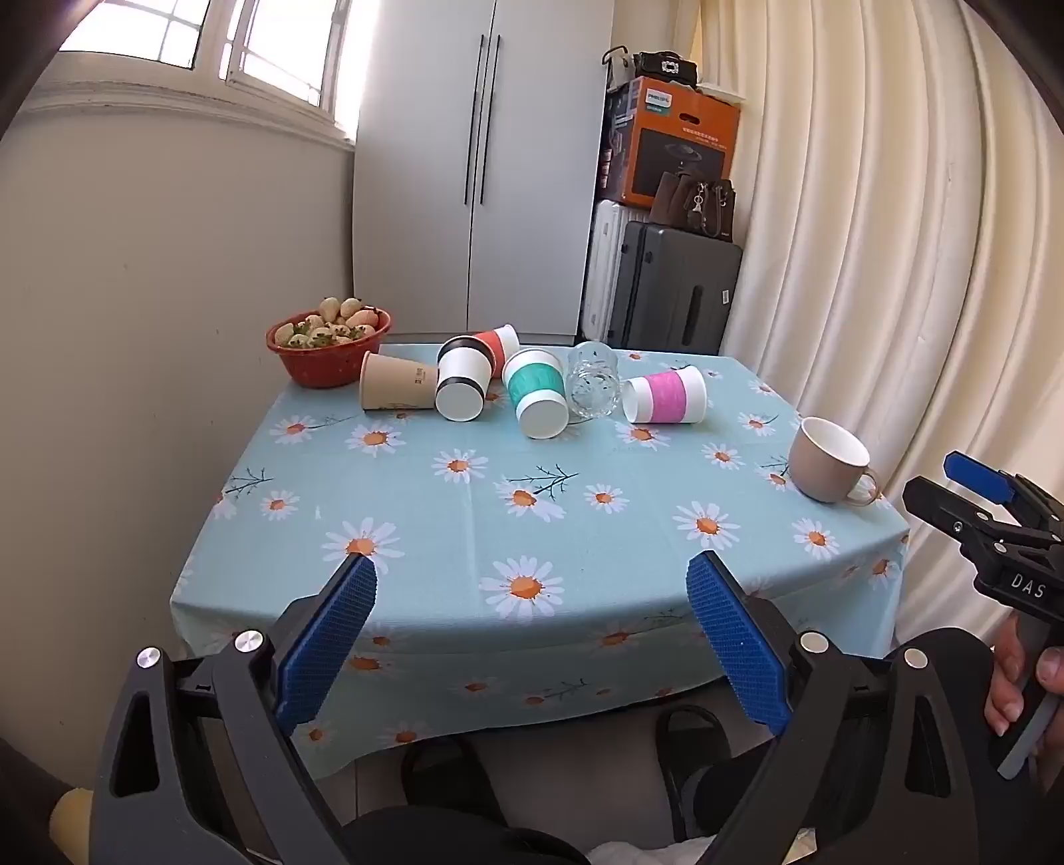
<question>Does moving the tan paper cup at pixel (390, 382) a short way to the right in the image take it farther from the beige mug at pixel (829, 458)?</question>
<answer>no</answer>
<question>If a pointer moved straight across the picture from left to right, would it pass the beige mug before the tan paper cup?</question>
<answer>no</answer>
